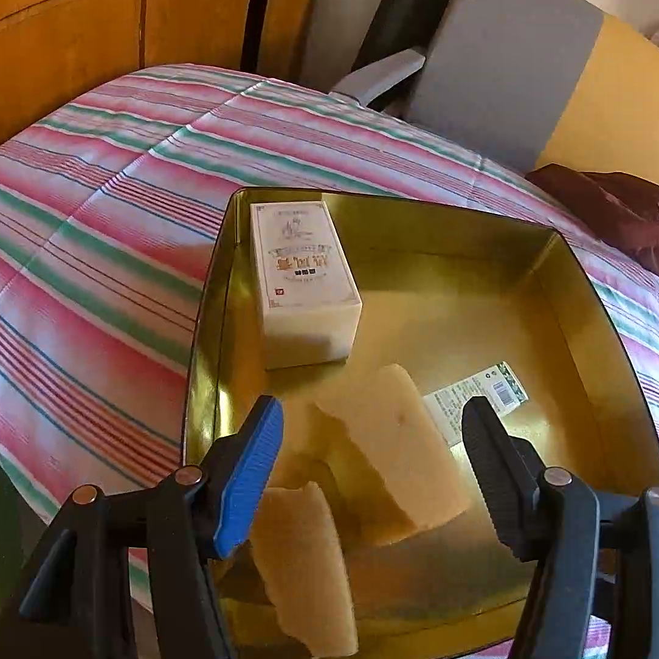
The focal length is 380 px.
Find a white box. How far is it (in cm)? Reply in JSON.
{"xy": [310, 304], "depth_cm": 18.9}
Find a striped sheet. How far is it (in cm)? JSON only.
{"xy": [61, 263], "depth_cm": 21.4}
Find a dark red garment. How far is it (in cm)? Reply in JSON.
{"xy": [631, 213], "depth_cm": 37.7}
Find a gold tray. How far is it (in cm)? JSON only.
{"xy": [462, 290], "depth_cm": 29.0}
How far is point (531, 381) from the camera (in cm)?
25.1
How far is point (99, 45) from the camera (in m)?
0.42
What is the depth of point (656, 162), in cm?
73.6
